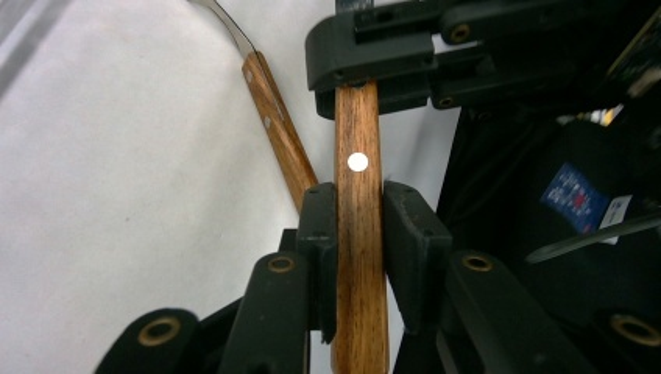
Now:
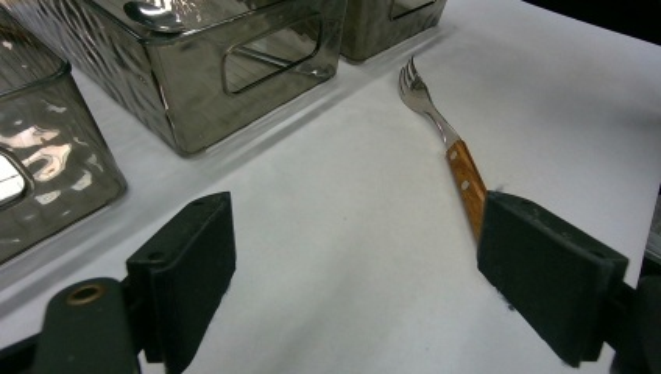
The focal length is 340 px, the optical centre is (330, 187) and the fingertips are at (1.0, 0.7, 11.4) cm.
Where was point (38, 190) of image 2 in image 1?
out of view
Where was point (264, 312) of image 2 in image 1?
out of view
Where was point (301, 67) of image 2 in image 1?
out of view
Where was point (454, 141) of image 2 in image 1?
[247, 53]
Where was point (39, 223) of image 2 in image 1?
out of view
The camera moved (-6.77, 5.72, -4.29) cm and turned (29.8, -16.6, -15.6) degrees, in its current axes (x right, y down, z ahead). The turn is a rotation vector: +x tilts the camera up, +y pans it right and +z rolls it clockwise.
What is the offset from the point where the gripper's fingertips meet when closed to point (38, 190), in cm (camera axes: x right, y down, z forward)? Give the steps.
Match in image 1: out of view, so can't triangulate
Depth by eye ≈ 14.7 cm
Right of the camera ≈ -12.8 cm
Down from the camera ≈ 0.2 cm
Offset = (right, down, depth) − fingertips = (-12.8, 0.2, 14.7) − (1.0, 0.7, 11.4) = (-13.8, -0.5, 3.3) cm
If I closed now, would that point be between the fingertips? no
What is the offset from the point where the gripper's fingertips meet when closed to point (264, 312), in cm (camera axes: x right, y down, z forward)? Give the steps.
Match in image 1: out of view, so can't triangulate
Depth by eye ≈ 15.6 cm
Right of the camera = (x − centre x) × depth / focal length = (264 − 330) × 15.6 / 340 = -3.0 cm
Down from the camera = (y − centre y) × depth / focal length = (312 − 187) × 15.6 / 340 = 5.7 cm
Offset = (right, down, depth) − fingertips = (-3.0, 5.7, 15.6) − (1.0, 0.7, 11.4) = (-4.0, 5.0, 4.2) cm
If I closed now, would that point be between the fingertips? no
